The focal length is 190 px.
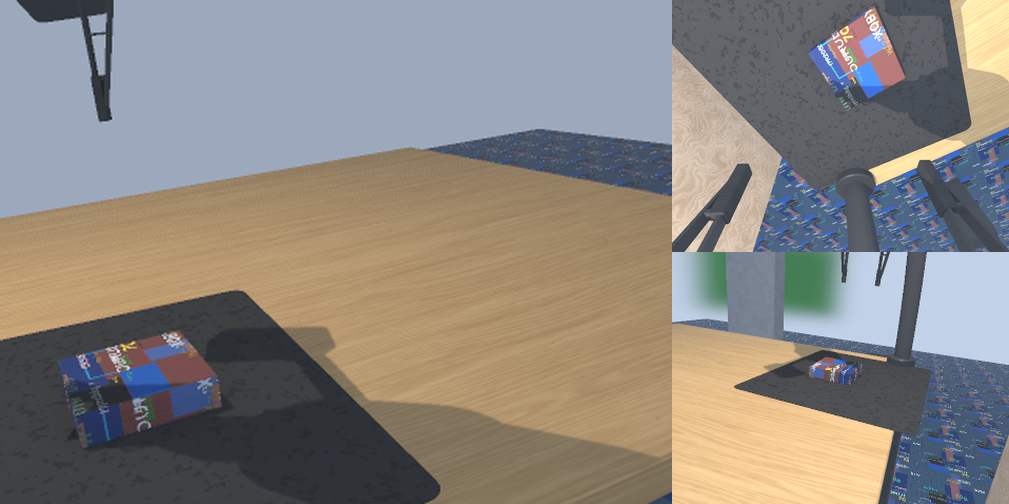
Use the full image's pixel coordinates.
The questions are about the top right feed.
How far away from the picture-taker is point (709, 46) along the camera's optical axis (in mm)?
266

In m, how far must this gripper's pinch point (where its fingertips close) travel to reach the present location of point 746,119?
0.278

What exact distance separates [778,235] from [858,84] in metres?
2.196

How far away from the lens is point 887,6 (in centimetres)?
25.1

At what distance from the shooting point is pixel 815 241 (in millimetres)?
2078

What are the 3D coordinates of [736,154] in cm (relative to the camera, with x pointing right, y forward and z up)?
(-35.9, 65.2, -9.7)

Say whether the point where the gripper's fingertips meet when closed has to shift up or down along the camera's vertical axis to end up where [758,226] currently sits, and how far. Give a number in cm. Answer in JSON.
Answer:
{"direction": "down", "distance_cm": 29.1}

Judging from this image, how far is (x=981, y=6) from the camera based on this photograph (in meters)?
0.256

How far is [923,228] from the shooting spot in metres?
2.037

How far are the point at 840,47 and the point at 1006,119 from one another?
34.7cm

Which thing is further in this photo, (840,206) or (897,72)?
(840,206)

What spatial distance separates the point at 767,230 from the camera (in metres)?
1.920

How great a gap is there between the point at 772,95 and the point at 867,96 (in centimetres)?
15.3

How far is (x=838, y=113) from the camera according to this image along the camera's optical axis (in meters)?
0.334

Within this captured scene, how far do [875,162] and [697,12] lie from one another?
381 mm

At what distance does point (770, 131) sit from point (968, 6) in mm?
359

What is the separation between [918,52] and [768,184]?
665 mm

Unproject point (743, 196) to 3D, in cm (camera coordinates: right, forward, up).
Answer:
(-30.6, 59.5, -22.1)

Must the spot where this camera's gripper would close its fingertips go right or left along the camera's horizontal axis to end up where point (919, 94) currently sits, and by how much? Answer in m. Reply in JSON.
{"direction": "right", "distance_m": 0.138}

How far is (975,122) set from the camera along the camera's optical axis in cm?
36.1

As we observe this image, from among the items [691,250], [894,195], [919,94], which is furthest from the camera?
[894,195]

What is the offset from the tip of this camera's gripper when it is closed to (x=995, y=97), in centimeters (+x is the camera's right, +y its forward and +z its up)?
(27.5, 22.4, 7.4)

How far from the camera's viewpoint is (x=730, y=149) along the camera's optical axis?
638mm

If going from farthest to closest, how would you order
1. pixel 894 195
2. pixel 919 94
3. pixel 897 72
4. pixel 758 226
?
pixel 894 195, pixel 758 226, pixel 919 94, pixel 897 72

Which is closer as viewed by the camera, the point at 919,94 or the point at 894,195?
the point at 919,94

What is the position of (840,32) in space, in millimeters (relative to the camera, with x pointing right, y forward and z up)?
(0, 240, 119)
